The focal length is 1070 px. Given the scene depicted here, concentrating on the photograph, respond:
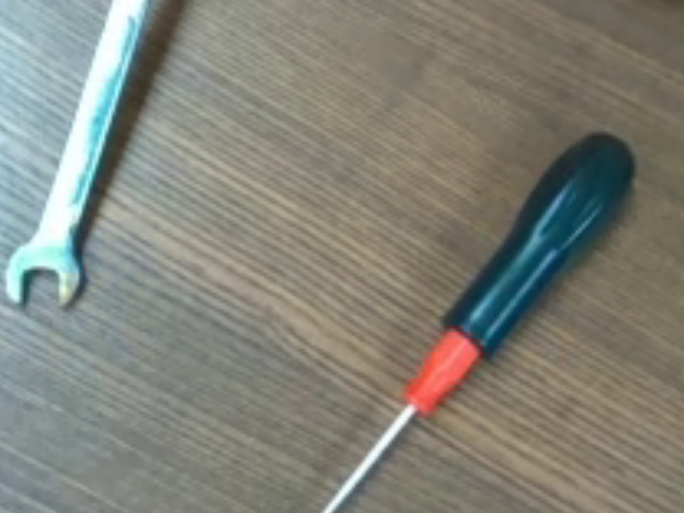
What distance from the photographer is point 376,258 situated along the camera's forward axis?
0.314 m

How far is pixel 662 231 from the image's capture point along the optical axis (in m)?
0.327

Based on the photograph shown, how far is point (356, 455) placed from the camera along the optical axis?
0.305 m

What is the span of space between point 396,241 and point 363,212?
1.3 cm

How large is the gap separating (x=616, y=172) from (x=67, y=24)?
0.168 metres

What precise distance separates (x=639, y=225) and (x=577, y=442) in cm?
6.8

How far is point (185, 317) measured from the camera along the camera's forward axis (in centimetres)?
30.5

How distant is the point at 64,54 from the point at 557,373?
0.565ft

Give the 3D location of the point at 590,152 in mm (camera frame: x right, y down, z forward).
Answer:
(73, -31, 310)

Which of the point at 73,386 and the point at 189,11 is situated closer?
the point at 73,386

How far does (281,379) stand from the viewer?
0.305 m

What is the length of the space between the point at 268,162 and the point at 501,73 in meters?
0.078

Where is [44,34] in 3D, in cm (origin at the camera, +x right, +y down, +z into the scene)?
(-8.8, -6.6, 31.2)

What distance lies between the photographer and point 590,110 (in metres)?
0.330

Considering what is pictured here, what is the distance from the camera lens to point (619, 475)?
31.3cm

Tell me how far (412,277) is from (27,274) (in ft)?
0.356

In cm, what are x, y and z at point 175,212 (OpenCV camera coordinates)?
(-4.8, -1.3, 30.9)

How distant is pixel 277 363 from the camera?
306 mm

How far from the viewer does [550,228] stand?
30.6cm
